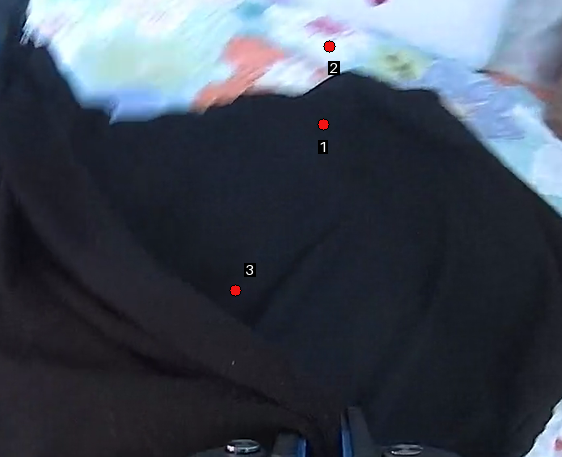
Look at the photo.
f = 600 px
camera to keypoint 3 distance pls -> 31.5 cm
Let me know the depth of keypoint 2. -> 61.6 cm
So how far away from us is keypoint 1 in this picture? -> 44.9 cm
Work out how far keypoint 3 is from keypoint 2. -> 38.3 cm
